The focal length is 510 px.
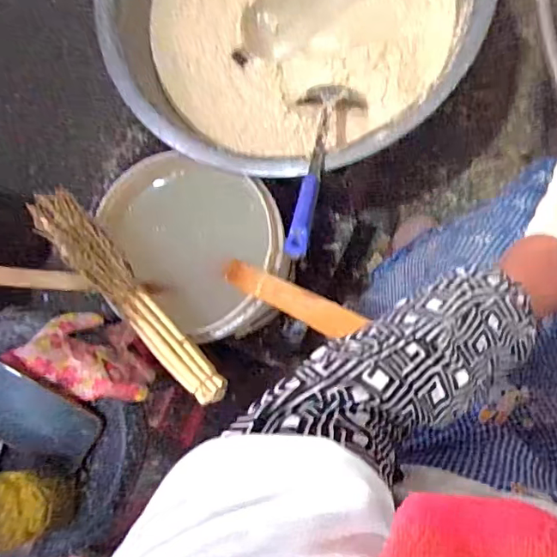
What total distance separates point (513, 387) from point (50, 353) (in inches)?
19.70

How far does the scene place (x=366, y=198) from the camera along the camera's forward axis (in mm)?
1017

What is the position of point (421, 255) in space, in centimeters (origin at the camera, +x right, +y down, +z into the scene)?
(16.4, -2.6, 57.3)

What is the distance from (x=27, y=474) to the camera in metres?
0.565

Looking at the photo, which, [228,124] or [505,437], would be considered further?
[228,124]

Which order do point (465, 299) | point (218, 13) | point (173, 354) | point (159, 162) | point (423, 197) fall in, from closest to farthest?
1. point (465, 299)
2. point (173, 354)
3. point (159, 162)
4. point (218, 13)
5. point (423, 197)

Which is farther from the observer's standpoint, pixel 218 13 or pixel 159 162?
pixel 218 13

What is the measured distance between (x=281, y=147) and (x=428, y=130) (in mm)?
399

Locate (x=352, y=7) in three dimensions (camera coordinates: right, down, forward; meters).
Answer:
(0.112, -0.400, 0.780)

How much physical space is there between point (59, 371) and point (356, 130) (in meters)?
0.510

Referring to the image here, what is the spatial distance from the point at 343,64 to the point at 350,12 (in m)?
0.092

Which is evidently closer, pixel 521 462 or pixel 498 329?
pixel 498 329

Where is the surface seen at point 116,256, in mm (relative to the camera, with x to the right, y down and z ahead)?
(-202, -26, 671)

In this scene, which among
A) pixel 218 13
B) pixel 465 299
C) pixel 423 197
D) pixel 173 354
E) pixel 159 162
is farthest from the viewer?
pixel 423 197

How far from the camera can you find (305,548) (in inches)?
7.43

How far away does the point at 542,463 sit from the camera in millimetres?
441

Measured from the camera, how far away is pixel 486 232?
521 mm

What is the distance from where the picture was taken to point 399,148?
1021 mm

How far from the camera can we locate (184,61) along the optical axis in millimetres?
813

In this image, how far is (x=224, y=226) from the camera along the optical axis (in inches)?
30.21

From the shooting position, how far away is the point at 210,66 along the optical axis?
0.806m

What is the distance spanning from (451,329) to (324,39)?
0.602 meters

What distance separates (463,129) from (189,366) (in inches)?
28.56
